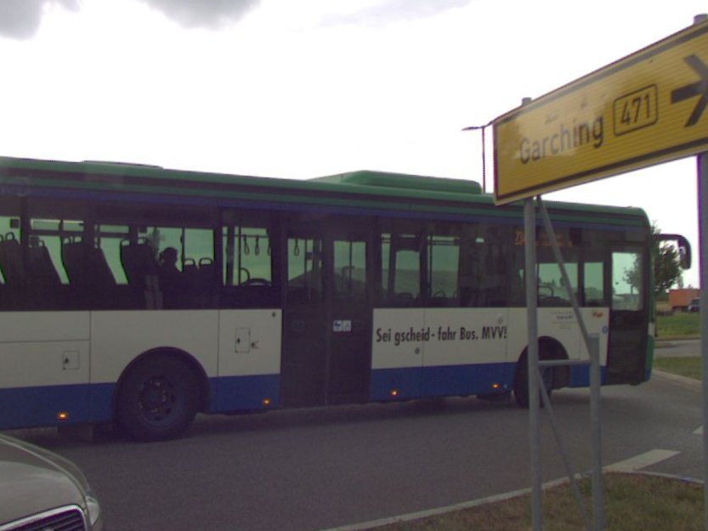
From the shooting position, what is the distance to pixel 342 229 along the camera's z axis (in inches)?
410

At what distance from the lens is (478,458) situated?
831 cm

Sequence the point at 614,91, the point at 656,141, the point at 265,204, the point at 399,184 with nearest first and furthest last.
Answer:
1. the point at 656,141
2. the point at 614,91
3. the point at 265,204
4. the point at 399,184

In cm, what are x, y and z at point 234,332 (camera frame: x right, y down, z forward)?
(-134, 73, 942)

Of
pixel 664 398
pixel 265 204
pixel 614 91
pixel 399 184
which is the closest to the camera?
pixel 614 91

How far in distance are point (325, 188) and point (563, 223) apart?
160 inches

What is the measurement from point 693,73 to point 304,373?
7194 millimetres

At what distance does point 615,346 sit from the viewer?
13.7 m

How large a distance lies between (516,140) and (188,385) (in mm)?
5564

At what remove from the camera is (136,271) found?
10.5m

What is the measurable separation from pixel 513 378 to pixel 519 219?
212cm

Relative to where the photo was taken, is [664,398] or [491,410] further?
[664,398]

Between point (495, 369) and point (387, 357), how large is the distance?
1827 mm

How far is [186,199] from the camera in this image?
915cm

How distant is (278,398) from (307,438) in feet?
1.93

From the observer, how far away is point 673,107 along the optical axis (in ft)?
11.5

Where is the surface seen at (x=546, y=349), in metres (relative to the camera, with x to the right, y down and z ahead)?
(2.70, 1.18, 12.66)

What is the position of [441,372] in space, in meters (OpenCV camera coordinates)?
(1.11, 1.36, 11.34)

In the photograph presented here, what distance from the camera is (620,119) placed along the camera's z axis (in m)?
3.81

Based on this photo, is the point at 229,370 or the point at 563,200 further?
the point at 563,200

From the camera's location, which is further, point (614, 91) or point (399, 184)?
point (399, 184)

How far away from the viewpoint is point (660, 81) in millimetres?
3570

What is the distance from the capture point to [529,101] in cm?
448
